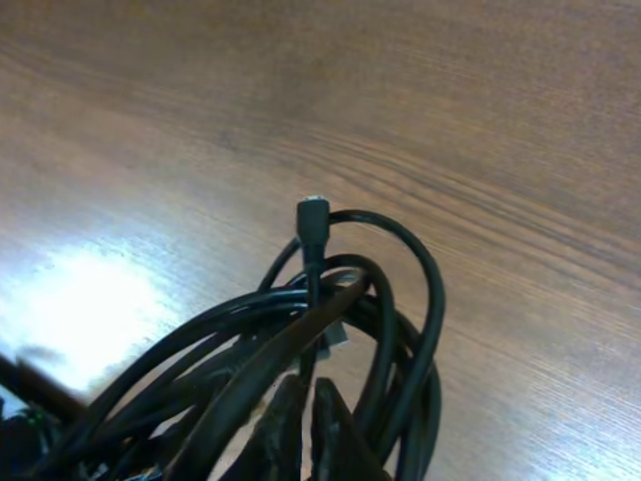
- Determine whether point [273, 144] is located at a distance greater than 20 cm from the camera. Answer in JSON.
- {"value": true}
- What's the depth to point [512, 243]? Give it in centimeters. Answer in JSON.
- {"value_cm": 30.5}
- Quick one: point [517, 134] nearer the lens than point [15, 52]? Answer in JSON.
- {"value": true}
